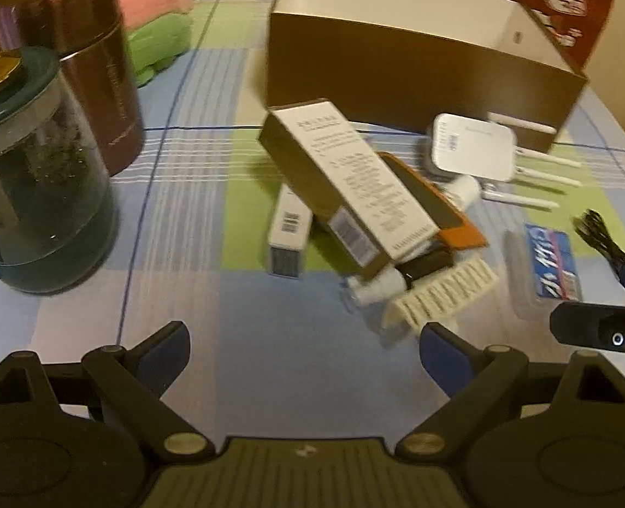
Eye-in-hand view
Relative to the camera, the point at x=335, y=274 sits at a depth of 31.3 centimeters.
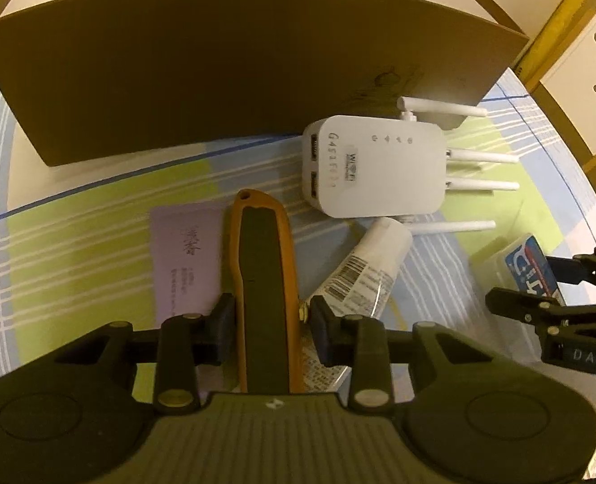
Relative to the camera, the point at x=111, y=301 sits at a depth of 16.0 centimeters.
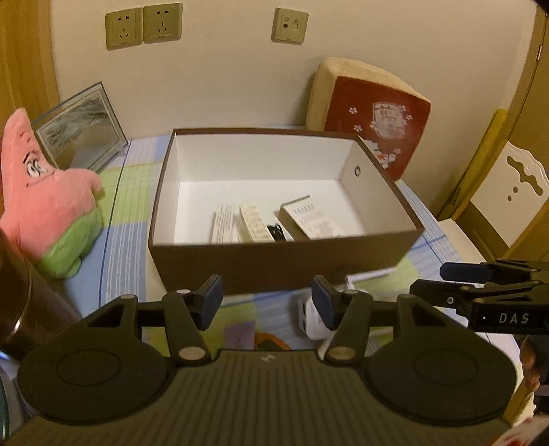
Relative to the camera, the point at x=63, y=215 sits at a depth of 25.0 centimeters.
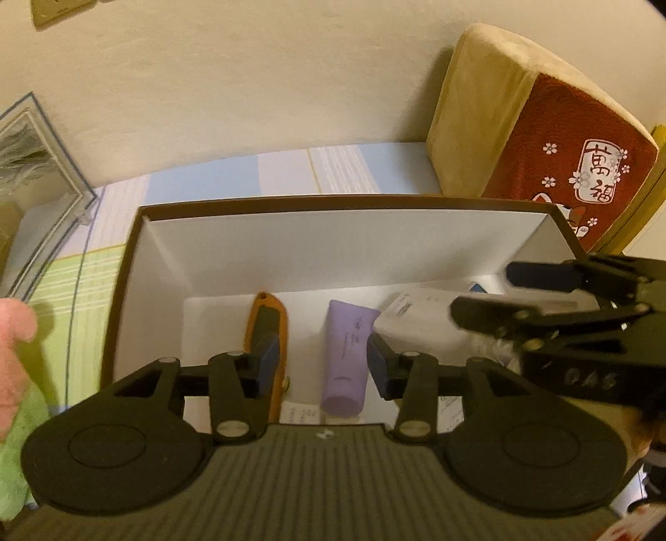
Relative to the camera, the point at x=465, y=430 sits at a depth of 5.6 centimeters.
